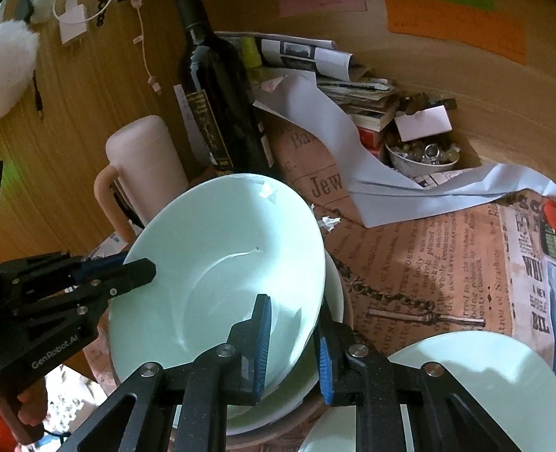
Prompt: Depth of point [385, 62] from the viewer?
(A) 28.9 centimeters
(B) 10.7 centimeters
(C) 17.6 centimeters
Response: A

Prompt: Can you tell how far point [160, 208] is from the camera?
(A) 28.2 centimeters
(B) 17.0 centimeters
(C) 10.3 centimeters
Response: A

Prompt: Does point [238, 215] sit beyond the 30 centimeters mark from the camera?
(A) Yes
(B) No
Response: B

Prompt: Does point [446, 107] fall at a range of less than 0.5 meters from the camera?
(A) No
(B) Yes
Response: B

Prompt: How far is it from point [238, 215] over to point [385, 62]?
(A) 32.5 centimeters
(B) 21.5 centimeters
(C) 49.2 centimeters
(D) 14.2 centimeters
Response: A

